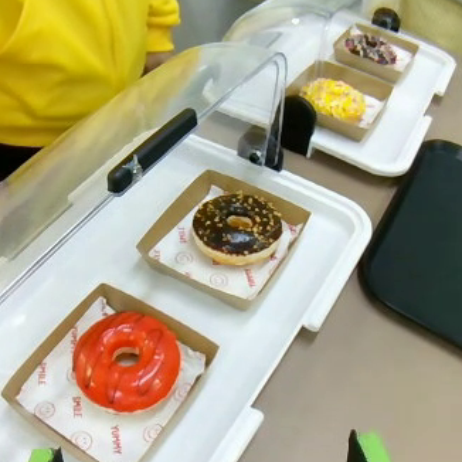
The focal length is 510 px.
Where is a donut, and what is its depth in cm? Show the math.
Pixel: (121, 389)
Edge pixels: (72, 362), (179, 362)
Apparent size = 179 − 72 = 107 px
Real size ≈ 8.9 cm
Distance = focal length × real size ÷ apparent size = 510 × 8.9 ÷ 107 = 42.4 cm
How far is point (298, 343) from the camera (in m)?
0.47
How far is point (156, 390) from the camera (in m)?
0.41
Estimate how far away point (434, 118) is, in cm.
70.1
